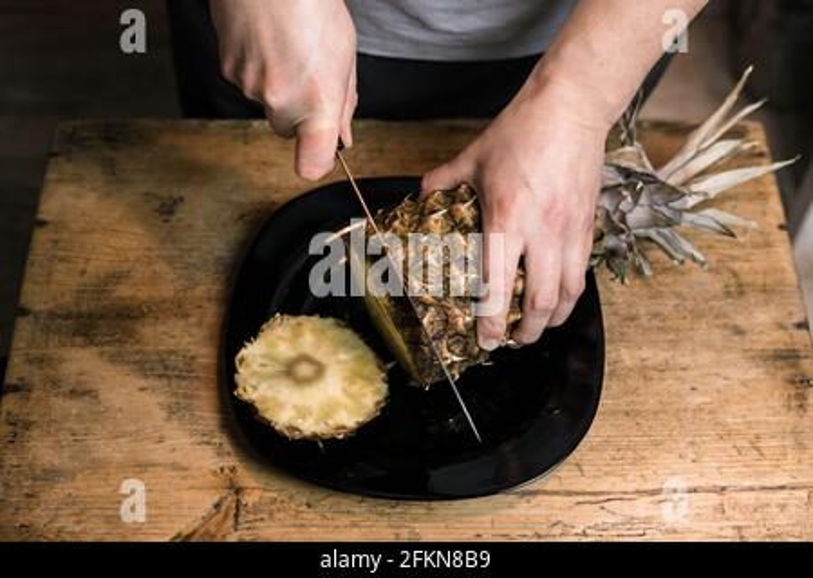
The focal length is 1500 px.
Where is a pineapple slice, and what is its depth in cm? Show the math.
Position in the image: (311, 378)
Endpoints: (237, 358), (385, 398)
Apparent span = sqrt((385 - 237)**2 + (398 - 358)**2) = 153 px
Actual span ~ 10.2 cm
Distance = focal length * actual span / apparent span = 1500 * 10.2 / 153 = 100.0 cm
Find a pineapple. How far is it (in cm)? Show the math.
Position in the image: (615, 232)
Endpoints: (380, 326), (748, 145)
Apparent span = sqrt((748 - 380)**2 + (326 - 145)**2) = 410 px
Actual span ~ 27.9 cm
Distance = focal length * actual span / apparent span = 1500 * 27.9 / 410 = 102.1 cm
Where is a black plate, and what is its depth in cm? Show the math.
Position in the image: (418, 419)
Endpoints: (237, 286), (570, 452)
Apparent span = sqrt((570 - 237)**2 + (452 - 286)**2) = 372 px
Actual span ~ 24.7 cm
Distance = focal length * actual span / apparent span = 1500 * 24.7 / 372 = 99.6 cm
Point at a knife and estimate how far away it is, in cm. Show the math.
Position in the image: (405, 288)
Endpoints: (336, 147), (481, 439)
Apparent span = sqrt((481 - 336)**2 + (439 - 147)**2) = 326 px
Actual span ~ 20.8 cm
Distance = focal length * actual span / apparent span = 1500 * 20.8 / 326 = 95.7 cm
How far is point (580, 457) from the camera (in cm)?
100.6
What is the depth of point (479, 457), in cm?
96.9
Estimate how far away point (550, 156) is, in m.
0.95
